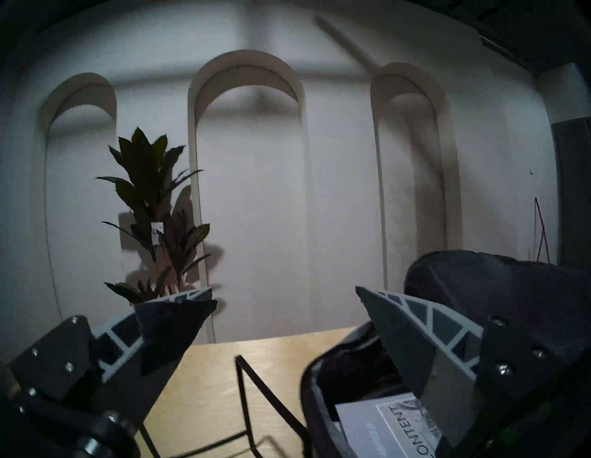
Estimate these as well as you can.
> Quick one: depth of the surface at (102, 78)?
roughly 1.25 metres
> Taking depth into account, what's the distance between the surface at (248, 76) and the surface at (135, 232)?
roughly 1.36 metres
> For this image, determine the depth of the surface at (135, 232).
roughly 1.24 metres
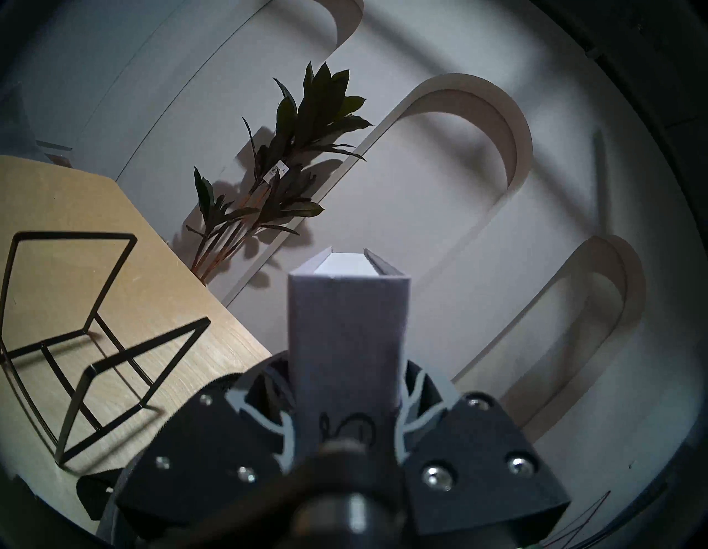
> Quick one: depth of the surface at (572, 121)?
roughly 1.31 metres
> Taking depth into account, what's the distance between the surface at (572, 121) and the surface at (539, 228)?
roughly 0.70 metres
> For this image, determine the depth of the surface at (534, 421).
roughly 1.62 metres
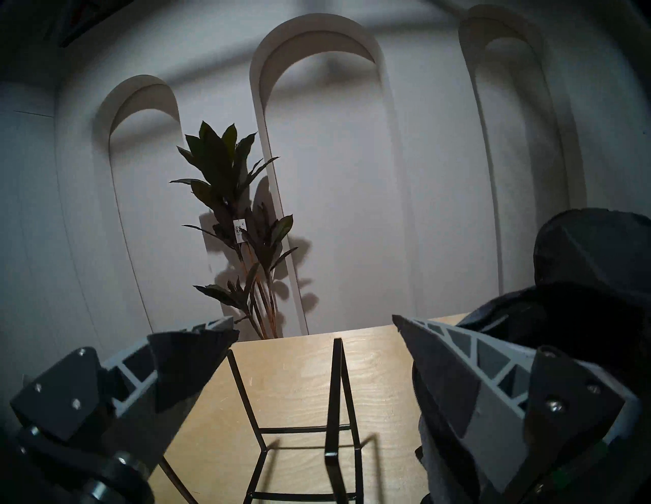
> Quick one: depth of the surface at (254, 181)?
roughly 1.44 metres
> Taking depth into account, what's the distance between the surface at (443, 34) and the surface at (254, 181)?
roughly 1.45 metres
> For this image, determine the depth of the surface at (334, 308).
roughly 1.74 metres
